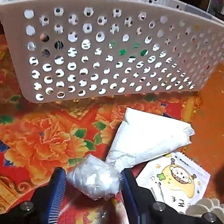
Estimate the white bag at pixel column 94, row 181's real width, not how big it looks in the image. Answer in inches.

1.4

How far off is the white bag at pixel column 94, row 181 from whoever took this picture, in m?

0.115

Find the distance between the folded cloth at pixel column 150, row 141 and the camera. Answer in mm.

147

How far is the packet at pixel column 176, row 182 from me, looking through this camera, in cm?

13.9

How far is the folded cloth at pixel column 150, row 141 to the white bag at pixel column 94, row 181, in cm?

6.4

